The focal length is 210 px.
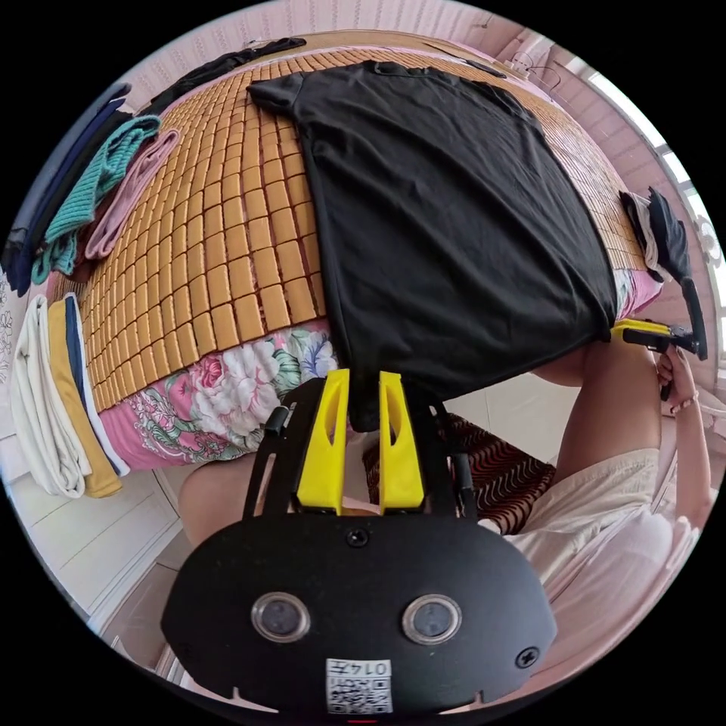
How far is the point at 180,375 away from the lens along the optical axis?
0.18 meters

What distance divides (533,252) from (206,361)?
16.15 inches

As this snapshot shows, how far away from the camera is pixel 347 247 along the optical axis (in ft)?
0.59

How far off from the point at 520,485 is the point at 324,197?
501 mm

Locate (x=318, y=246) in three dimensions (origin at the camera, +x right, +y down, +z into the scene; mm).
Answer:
(-47, -119, 180)

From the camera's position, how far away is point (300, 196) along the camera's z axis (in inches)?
6.87

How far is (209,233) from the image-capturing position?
0.17 metres

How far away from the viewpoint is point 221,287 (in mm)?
170

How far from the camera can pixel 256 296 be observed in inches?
7.02

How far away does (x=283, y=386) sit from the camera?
18.8cm

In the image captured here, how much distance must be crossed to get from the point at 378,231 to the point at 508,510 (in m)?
0.42

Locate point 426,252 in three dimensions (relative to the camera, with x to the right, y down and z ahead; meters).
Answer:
(0.060, -0.118, 0.187)

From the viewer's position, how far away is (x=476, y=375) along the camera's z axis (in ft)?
0.70

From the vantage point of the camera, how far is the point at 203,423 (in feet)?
0.60

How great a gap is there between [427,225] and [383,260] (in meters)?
0.07

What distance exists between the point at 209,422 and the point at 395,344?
0.21 meters

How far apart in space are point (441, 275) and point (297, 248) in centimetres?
14.4

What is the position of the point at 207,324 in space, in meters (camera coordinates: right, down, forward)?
(-0.155, -0.045, 0.169)
